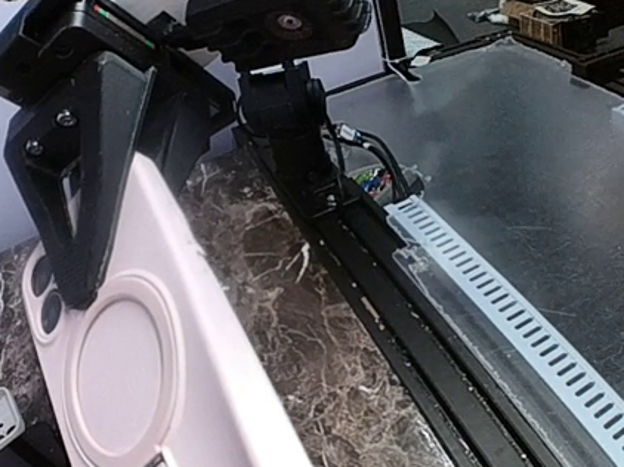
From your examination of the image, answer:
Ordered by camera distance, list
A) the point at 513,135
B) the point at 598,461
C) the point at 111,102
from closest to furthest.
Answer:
the point at 111,102
the point at 598,461
the point at 513,135

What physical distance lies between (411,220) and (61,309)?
40.2 centimetres

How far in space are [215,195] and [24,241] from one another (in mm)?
307

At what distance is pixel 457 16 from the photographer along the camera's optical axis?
3.415 metres

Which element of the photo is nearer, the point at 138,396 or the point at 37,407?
the point at 138,396

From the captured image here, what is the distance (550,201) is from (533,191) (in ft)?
0.084

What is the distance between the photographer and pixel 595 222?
443 millimetres

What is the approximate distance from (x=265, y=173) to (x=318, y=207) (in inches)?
4.83

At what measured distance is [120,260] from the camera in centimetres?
14.1

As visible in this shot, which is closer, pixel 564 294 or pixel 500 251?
pixel 564 294

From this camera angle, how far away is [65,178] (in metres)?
0.169

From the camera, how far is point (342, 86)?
32.42 inches

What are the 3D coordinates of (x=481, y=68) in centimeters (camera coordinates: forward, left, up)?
(77.0, -27.8, 26.8)

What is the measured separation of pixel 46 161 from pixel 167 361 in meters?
0.097

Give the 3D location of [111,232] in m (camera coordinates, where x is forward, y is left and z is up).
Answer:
(0.144, 0.060, 0.000)

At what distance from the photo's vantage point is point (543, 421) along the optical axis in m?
0.307

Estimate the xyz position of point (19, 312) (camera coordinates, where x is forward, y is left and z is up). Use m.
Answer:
(0.533, 0.348, -0.095)

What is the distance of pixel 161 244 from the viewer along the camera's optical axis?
0.434 ft

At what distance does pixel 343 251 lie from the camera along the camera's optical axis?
49.8 centimetres

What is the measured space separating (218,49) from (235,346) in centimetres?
9.7

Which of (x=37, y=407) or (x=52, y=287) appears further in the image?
(x=37, y=407)

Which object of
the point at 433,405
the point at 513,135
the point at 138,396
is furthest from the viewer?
the point at 513,135

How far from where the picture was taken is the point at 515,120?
2.046 feet
